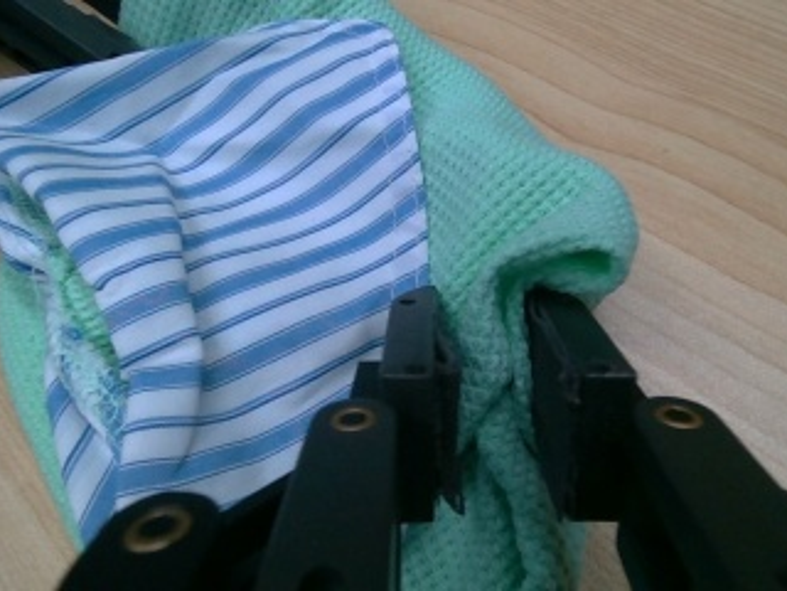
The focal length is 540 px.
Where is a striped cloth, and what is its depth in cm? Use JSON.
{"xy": [190, 178], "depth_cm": 12.1}
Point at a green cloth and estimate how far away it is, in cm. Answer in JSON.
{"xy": [529, 215], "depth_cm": 9.2}
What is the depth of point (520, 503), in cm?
8.6
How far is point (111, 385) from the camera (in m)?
0.094
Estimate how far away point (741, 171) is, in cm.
13.4
